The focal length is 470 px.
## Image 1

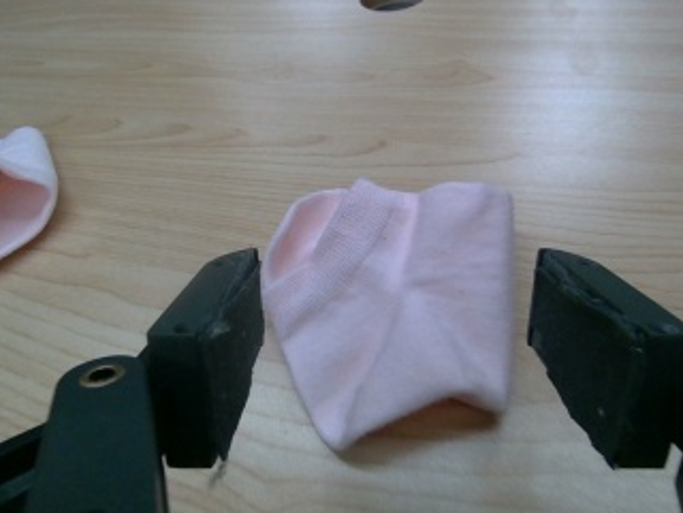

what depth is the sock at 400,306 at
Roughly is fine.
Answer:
154 mm
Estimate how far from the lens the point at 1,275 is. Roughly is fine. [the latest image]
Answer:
223 mm
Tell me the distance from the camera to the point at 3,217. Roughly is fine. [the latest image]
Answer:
236 mm
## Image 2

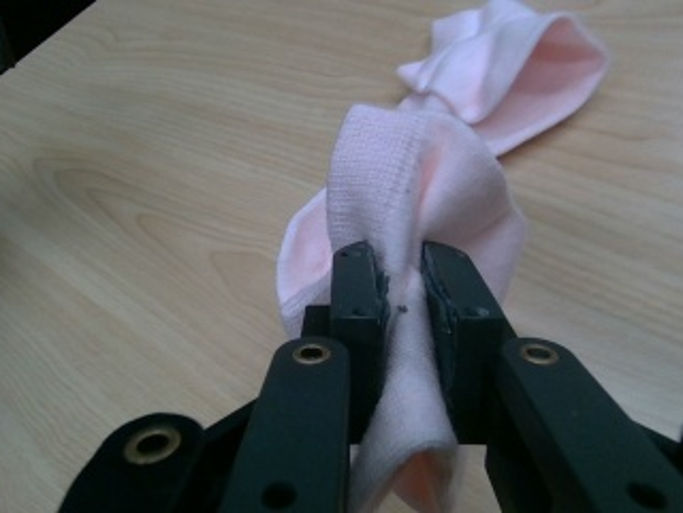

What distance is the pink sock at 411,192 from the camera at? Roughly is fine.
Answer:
96 mm
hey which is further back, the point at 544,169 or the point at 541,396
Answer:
the point at 544,169
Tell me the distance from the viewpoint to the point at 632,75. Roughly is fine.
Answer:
207 mm
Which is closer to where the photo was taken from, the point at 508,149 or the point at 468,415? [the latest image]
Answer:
the point at 468,415
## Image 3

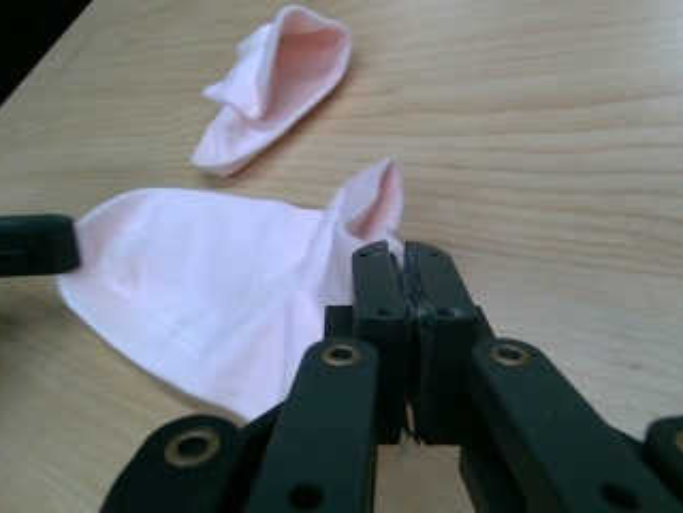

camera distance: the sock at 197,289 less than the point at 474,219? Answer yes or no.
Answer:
no
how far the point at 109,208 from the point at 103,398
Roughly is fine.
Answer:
86 mm
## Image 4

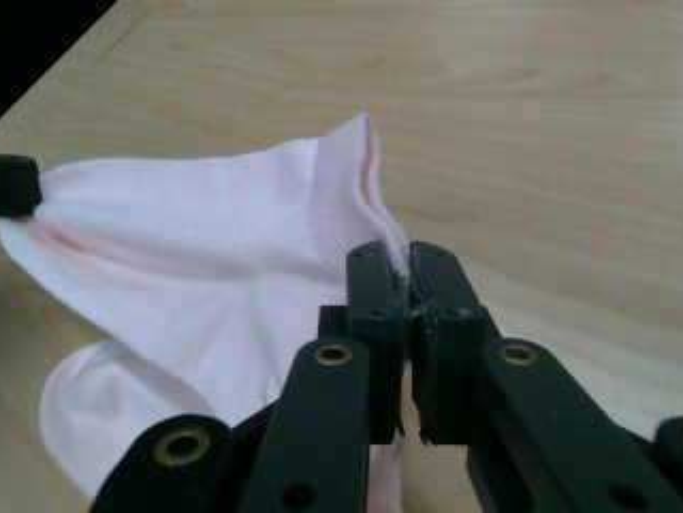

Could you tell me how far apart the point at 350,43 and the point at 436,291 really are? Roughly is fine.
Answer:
262 mm
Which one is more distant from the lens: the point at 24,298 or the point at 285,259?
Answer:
the point at 24,298
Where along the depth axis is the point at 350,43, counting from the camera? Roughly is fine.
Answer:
301 mm
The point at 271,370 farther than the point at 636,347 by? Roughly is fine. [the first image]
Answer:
103 mm
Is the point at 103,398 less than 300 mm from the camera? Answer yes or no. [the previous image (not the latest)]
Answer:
yes
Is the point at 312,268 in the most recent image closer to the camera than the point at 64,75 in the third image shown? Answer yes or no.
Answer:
yes
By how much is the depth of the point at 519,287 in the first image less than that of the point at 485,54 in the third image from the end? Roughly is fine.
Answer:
41 mm
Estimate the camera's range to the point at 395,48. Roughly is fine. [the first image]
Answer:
290 mm
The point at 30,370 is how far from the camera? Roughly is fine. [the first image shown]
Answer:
187 mm
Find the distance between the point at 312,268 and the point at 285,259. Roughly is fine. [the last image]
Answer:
12 mm
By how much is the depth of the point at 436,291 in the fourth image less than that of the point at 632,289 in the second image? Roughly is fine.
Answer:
72 mm
